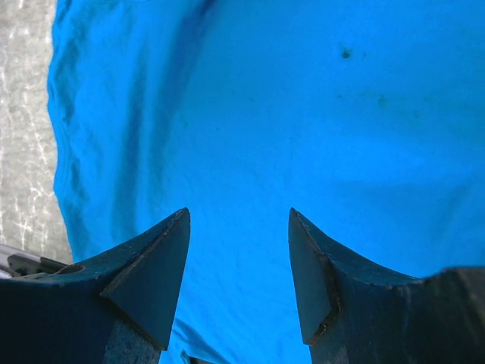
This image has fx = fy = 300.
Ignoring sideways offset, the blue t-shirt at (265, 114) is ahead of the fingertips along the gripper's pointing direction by 140 mm.
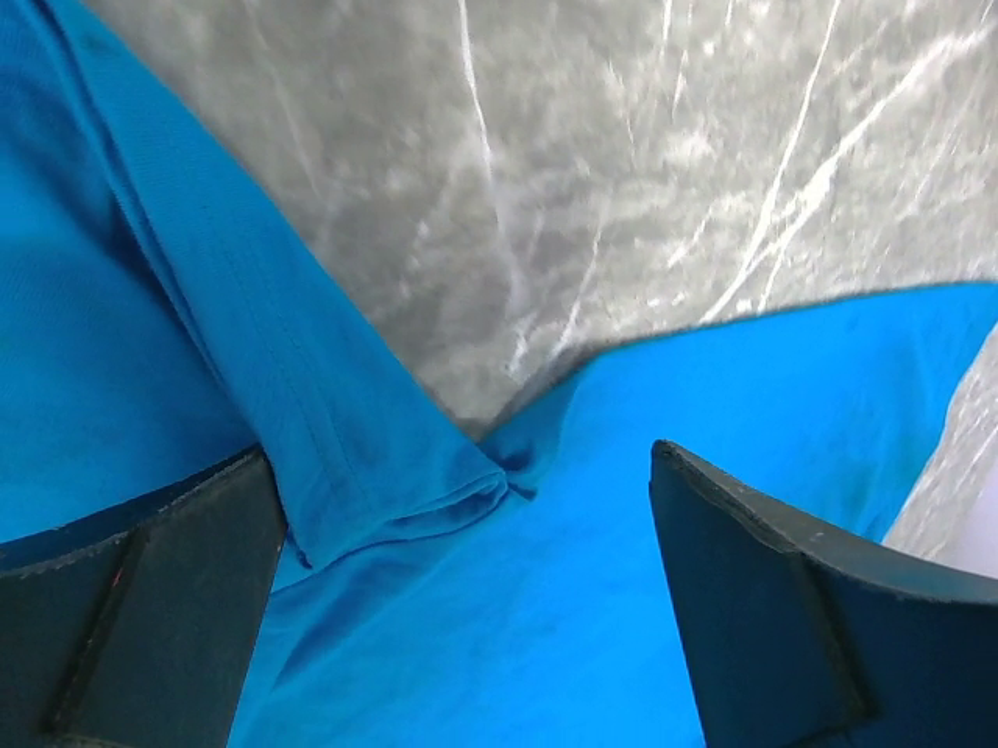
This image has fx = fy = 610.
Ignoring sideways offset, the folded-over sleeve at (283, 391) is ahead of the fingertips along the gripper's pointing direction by 6 mm.
